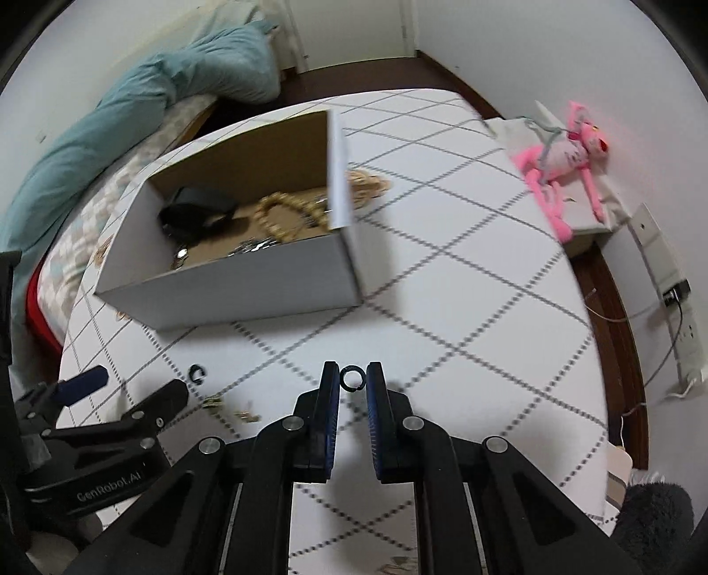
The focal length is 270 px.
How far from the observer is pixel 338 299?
15.7 centimetres

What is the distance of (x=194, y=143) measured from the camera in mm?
327

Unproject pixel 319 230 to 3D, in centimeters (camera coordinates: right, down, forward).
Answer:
(-2.4, -5.1, 19.3)

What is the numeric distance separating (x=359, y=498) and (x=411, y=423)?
8.4 centimetres

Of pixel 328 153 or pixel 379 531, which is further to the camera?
pixel 328 153

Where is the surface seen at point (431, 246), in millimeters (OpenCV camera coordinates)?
(53, -37, 176)

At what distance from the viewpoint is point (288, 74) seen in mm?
1526

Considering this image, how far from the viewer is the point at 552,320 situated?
0.139m

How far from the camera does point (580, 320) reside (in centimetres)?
13.4

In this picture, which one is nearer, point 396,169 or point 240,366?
point 240,366

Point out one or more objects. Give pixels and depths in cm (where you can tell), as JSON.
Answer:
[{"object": "power strip", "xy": [663, 283]}, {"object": "white cardboard box", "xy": [230, 283], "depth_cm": 12.8}, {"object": "wooden bead bracelet", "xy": [276, 214]}, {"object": "pink plush toy", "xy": [566, 167], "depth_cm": 44.6}, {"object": "small black ring", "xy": [353, 379]}, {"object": "teal blanket", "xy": [110, 133]}]

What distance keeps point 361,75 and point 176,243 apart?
1.791 m

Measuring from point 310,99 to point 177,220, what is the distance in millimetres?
1490

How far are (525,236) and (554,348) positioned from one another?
0.276ft

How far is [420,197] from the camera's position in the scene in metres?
0.196

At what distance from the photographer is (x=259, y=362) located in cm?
16.0

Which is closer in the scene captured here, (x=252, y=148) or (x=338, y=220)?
(x=338, y=220)

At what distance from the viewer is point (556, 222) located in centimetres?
38.0
